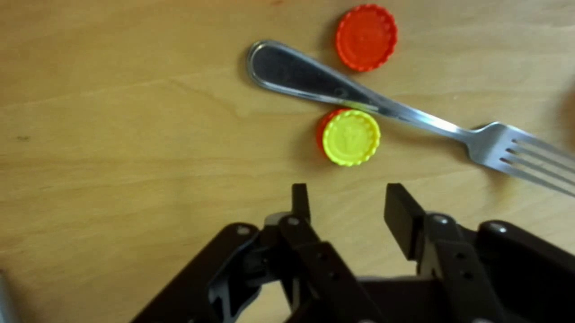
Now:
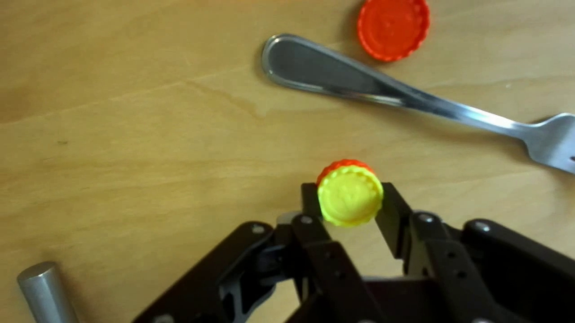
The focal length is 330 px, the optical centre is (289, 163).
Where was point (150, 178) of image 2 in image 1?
[121, 177]
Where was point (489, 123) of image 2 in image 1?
[440, 128]
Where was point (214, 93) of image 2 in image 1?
[196, 92]
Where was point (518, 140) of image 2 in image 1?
[462, 144]
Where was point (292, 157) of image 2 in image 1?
[269, 156]
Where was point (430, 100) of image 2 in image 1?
[394, 107]
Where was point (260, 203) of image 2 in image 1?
[235, 201]
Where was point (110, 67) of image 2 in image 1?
[85, 60]
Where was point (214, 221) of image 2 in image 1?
[188, 220]
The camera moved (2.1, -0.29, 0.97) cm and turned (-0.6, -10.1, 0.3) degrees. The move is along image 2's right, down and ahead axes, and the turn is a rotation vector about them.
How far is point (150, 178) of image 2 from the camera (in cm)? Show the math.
Match in image 1: (121, 177)
Lens distortion: small
With the camera's turn undone = (121, 177) rotated by (0.6, 10.1, -0.3) degrees = (189, 173)
Disparity in x = 189 - 150 = 39 px
Pixels from centre = 189 - 289 = -100 px
Depth = (focal length * move right - pixels from centre * move ahead) / disparity = (330 * 2.1 - (-100) * 0.97) / 39 = (693 - (-97)) / 39 = 790 / 39 = 20.3 cm
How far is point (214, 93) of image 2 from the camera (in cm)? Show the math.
Match in image 1: (196, 92)
Lens distortion: small
With the camera's turn undone = (196, 92) rotated by (0.6, 10.1, -0.3) degrees = (256, 91)
Disparity in x = 256 - 214 = 42 px
Pixels from centre = 256 - 289 = -33 px
Depth = (focal length * move right - pixels from centre * move ahead) / disparity = (330 * 2.1 - (-33) * 0.97) / 42 = (693 - (-32.01)) / 42 = 725.01 / 42 = 17.3 cm
